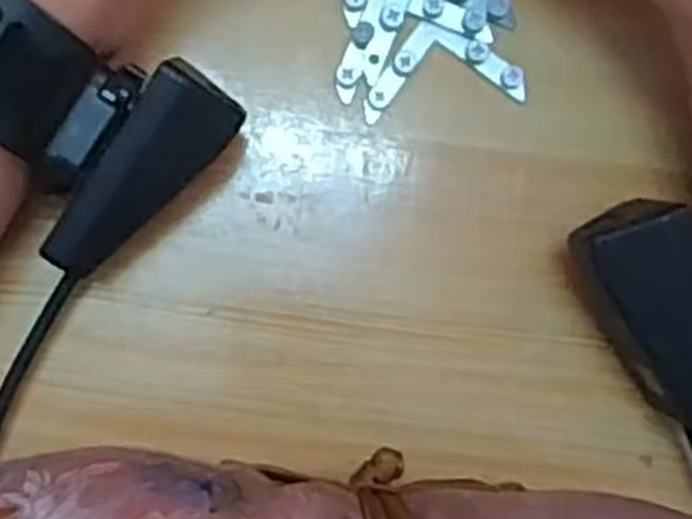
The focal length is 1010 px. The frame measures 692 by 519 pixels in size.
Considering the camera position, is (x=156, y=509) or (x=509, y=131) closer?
(x=156, y=509)

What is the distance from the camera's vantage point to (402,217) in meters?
0.34

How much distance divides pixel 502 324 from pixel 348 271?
5.4 centimetres

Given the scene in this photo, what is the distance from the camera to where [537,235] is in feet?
1.11

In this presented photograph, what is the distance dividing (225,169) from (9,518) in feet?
0.52

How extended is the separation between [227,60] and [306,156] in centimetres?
4.1

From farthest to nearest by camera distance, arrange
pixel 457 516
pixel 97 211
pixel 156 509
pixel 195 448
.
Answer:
1. pixel 195 448
2. pixel 97 211
3. pixel 457 516
4. pixel 156 509

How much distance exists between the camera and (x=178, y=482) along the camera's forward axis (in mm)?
230

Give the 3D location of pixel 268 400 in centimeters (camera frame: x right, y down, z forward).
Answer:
(-2.6, 4.7, 33.2)

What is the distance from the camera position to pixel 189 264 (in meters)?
0.33

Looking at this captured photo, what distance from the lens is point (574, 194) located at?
13.32 inches

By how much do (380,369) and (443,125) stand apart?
8.4 centimetres

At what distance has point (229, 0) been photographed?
335 millimetres

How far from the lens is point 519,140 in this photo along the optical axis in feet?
1.12

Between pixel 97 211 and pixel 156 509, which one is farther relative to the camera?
pixel 97 211

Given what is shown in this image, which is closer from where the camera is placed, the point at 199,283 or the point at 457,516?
the point at 457,516

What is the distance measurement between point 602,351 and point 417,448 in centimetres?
6.9

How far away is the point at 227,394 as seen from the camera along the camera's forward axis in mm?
332

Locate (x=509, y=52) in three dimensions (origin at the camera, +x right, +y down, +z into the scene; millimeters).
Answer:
(53, -68, 346)

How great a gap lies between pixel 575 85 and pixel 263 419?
150 millimetres

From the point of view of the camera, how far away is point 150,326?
332 millimetres

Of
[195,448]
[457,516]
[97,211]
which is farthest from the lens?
[195,448]

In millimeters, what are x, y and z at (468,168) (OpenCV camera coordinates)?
(40, -30, 340)
